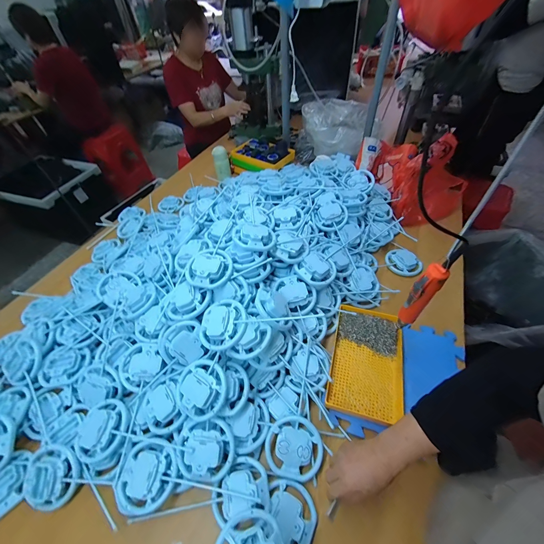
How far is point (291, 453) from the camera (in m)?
0.46
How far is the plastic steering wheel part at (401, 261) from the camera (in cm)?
77.5
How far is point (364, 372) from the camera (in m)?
0.57
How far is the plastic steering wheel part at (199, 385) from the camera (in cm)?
47.9
